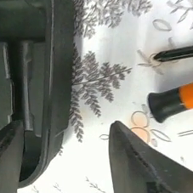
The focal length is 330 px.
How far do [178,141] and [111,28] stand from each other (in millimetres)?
69

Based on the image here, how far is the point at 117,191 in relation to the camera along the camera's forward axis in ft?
0.429

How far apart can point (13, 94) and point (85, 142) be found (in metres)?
0.051

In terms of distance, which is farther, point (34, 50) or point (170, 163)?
point (34, 50)

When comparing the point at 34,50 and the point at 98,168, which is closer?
the point at 34,50

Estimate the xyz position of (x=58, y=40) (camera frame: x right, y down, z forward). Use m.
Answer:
(-0.019, -0.028, 0.162)

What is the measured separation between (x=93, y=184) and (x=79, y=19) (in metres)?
0.098

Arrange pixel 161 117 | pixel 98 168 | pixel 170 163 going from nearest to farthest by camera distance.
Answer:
pixel 170 163
pixel 161 117
pixel 98 168

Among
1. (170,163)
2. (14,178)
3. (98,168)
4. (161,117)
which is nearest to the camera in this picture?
(170,163)

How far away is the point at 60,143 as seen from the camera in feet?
0.633

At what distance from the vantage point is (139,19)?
17.4 centimetres

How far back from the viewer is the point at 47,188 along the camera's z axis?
0.713 ft

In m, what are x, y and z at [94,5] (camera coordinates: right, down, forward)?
(-0.001, -0.050, 0.182)

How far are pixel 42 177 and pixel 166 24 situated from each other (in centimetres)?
12.3

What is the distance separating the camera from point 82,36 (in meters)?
0.188

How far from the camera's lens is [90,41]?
0.613 feet

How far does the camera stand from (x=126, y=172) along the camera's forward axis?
11.3cm

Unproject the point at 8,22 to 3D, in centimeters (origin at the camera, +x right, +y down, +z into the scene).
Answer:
(-4.9, -4.1, 18.1)

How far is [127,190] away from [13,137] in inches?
1.83

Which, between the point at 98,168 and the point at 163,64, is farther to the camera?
the point at 98,168

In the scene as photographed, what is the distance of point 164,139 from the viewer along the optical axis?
0.180 metres

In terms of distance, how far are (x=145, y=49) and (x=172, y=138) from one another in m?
0.048

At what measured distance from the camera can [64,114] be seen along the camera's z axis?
18.5 centimetres
